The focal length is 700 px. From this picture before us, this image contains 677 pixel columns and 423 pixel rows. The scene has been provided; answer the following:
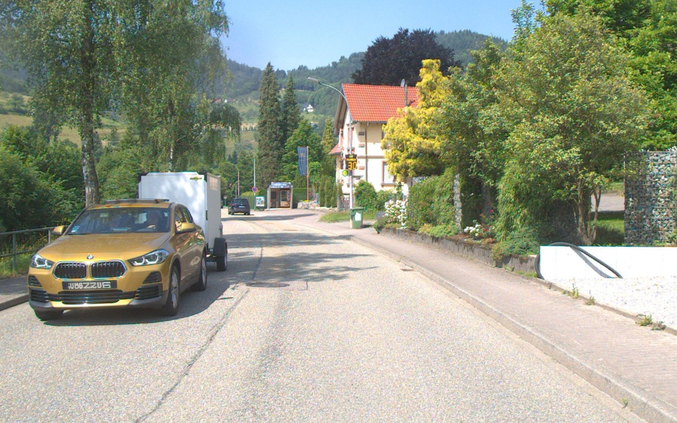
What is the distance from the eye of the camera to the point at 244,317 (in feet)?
30.2

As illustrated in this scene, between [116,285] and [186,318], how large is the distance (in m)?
1.00

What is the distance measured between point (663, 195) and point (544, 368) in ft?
26.1

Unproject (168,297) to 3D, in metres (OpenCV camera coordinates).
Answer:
(-2.27, 1.09, 9.36)

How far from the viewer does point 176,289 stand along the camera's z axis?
30.9 feet

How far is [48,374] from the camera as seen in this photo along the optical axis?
6407 millimetres

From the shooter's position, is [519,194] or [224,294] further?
[519,194]

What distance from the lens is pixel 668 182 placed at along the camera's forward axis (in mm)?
13039

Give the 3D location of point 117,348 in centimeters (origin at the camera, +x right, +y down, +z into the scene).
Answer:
(-234, 138, 747)

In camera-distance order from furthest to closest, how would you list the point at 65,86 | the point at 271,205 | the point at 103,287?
the point at 271,205, the point at 65,86, the point at 103,287

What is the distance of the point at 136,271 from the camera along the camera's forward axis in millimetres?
9064

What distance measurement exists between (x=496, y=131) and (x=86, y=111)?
12.2 m

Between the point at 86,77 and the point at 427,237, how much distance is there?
1119 centimetres

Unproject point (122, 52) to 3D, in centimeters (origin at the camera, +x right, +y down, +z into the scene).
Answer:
(-623, -435, 2010)

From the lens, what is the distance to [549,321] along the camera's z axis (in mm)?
8403

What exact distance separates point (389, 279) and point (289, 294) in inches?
115

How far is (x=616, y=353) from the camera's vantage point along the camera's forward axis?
6591mm

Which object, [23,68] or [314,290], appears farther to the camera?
[23,68]

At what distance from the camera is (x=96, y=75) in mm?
20319

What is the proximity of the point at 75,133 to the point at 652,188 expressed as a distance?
50.1ft

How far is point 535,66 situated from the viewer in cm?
1200

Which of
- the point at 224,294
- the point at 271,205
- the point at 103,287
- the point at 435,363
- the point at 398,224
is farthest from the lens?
the point at 271,205
